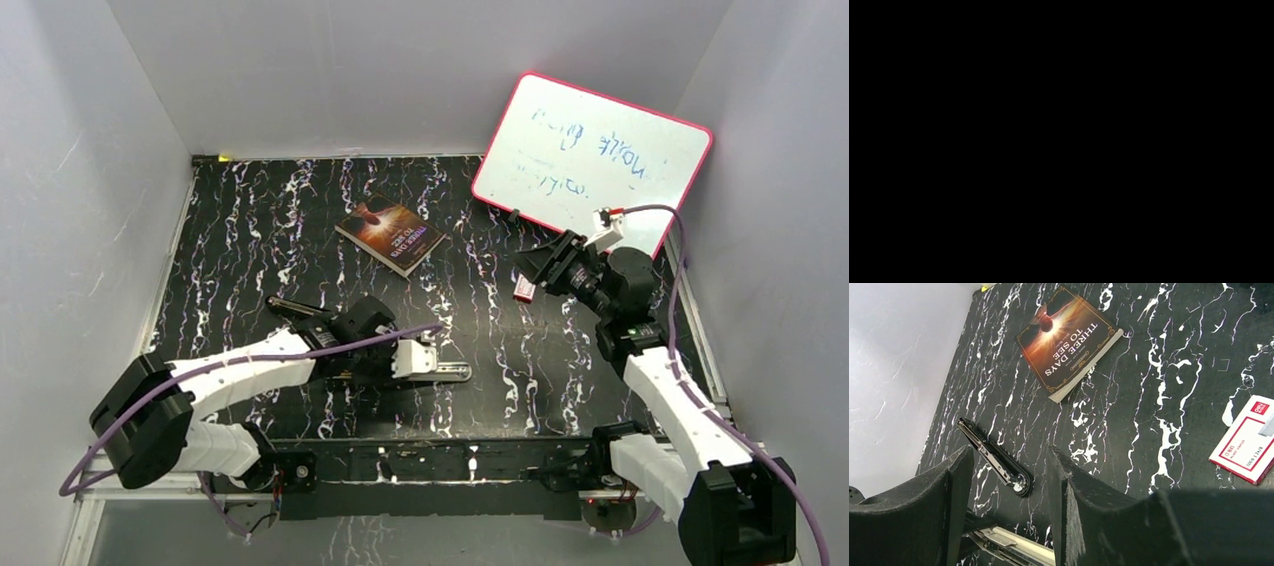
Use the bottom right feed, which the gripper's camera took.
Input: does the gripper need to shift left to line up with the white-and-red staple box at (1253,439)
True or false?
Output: False
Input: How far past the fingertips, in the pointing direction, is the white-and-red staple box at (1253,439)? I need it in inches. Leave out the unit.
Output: 2.0
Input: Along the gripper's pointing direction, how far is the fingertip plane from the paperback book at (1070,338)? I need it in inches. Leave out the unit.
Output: 12.1
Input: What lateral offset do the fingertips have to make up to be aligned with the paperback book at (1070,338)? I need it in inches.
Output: right by 3.6
